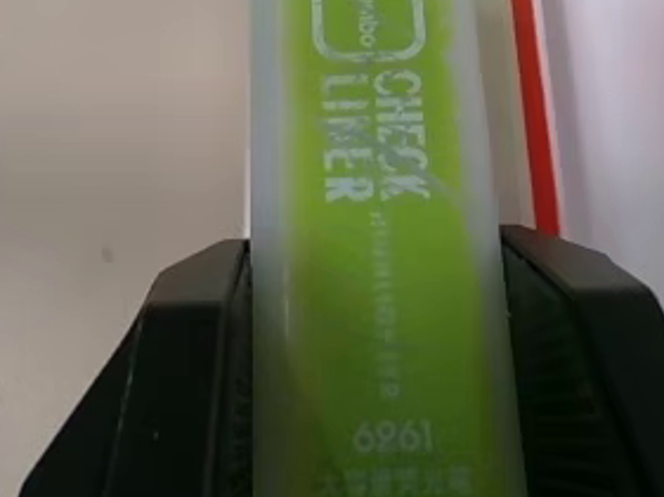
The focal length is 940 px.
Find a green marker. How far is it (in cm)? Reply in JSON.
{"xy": [391, 488], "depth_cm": 8.0}
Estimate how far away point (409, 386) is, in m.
0.083
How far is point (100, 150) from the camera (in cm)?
13.5
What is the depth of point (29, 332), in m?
0.124
